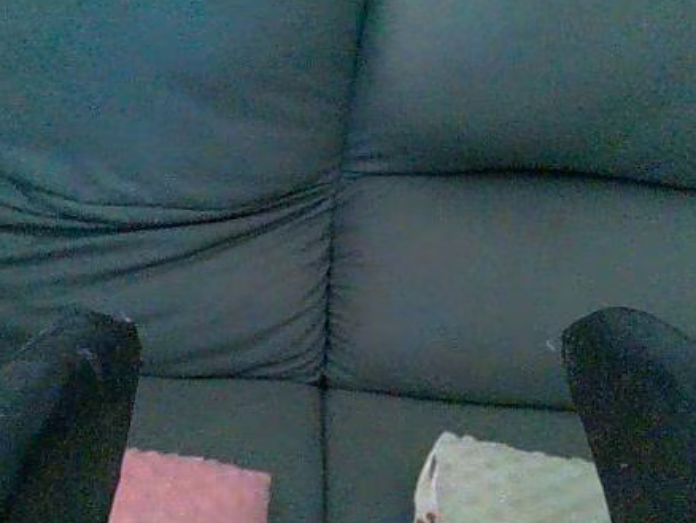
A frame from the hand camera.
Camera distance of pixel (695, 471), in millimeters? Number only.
70

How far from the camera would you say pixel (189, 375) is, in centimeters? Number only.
61.4

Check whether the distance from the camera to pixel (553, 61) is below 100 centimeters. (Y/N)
Y.

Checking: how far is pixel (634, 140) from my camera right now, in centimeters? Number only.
65.8

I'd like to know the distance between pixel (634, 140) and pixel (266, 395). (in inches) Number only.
17.4

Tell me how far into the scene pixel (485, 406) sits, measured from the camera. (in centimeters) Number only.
63.2

